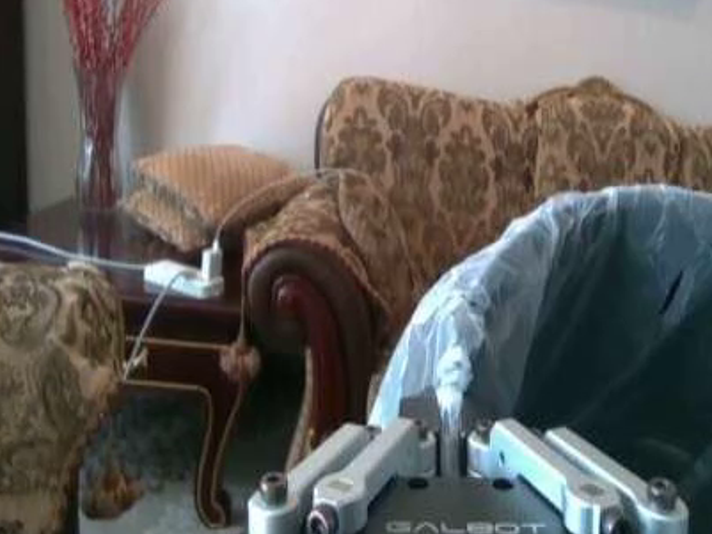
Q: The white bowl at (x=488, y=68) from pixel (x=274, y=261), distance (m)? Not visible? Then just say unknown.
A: unknown
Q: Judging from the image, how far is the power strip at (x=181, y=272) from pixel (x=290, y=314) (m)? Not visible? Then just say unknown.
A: 0.33 m.
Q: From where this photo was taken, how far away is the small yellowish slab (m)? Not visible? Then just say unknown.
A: unknown
